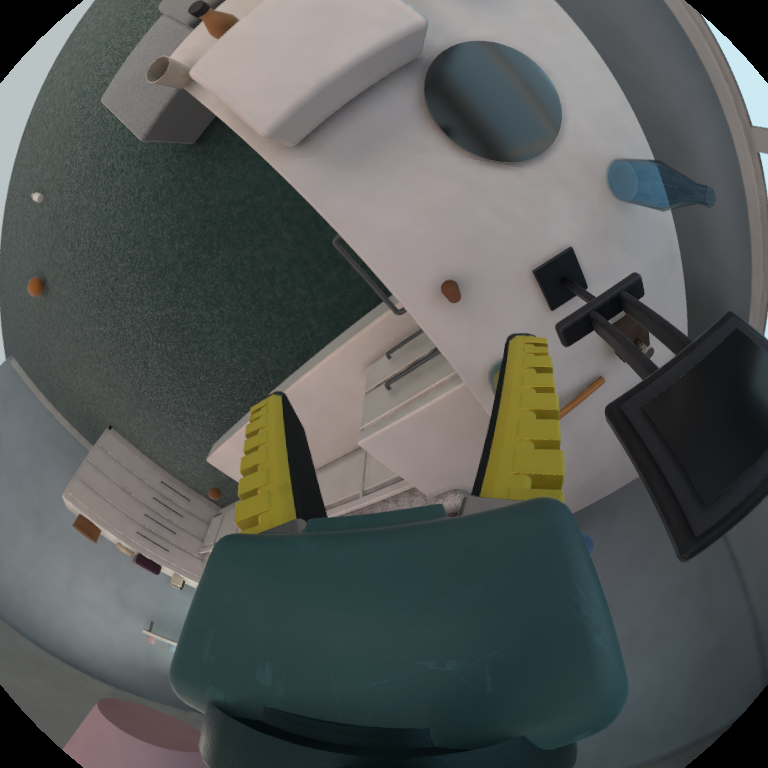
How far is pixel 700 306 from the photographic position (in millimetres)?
723

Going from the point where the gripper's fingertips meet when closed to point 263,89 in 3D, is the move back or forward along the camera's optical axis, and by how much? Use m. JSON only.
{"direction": "forward", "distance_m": 0.089}

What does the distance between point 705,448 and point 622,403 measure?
0.12m

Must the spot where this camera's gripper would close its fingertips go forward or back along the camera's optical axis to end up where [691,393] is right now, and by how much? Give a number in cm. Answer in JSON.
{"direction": "forward", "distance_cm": 4.0}

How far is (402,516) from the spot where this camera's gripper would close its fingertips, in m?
0.09

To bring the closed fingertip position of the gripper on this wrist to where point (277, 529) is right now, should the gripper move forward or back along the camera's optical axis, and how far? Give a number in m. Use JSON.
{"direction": "back", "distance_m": 0.076}

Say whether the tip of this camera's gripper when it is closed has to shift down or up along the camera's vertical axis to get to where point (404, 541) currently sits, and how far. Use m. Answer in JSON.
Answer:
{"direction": "down", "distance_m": 0.025}

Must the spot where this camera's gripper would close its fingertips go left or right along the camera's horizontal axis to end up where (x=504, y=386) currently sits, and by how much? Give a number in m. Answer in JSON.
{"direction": "right", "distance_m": 0.035}

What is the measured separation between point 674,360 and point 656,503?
6.63 inches

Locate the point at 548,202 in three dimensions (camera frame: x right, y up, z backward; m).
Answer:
(0.316, 0.349, -0.428)

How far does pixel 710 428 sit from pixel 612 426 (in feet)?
0.39

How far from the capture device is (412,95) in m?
0.33

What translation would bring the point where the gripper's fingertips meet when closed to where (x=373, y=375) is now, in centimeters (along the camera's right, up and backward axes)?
(-4.9, 3.7, -107.0)

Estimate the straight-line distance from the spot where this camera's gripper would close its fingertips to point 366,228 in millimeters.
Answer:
451

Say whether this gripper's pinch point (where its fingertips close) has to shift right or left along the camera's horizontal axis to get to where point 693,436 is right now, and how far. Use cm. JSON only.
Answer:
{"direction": "right", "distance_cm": 28.1}

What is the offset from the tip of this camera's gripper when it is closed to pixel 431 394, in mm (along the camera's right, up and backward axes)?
(139, -30, -747)

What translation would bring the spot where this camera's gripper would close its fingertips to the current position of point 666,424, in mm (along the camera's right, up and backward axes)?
(269, -37, -49)

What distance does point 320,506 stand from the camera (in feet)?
0.32

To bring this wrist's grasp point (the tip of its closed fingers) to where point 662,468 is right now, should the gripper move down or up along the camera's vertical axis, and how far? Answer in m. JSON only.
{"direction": "down", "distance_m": 0.075}

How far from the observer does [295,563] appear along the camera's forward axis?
1.80 inches
